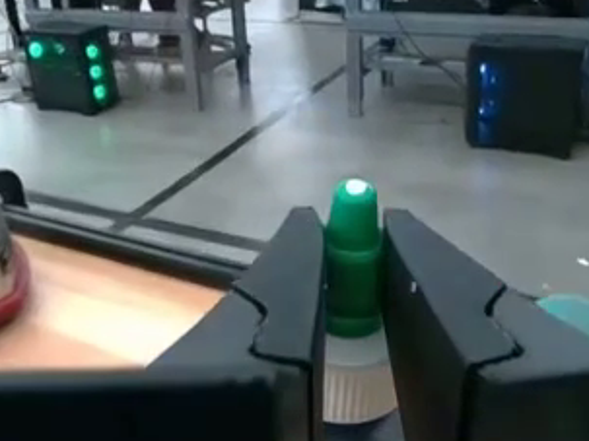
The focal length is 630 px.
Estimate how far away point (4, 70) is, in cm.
440.3
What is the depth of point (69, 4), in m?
3.964
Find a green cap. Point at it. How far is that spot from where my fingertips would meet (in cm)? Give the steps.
Where the fingertips would meet: pixel (357, 237), depth ≈ 10.9 cm
Green cap: pixel (352, 230), depth ≈ 9.7 cm
Ahead = object depth - fingertip depth = 9.7 - 10.9 = -1.2 cm
Right of the fingertips ≈ -0.2 cm
Down from the fingertips ≈ -0.3 cm
Distance = sqrt(ahead^2 + right^2 + down^2) = sqrt((-1.2)^2 + (-0.2)^2 + (-0.3)^2) = 1.3 cm
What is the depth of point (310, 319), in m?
0.067
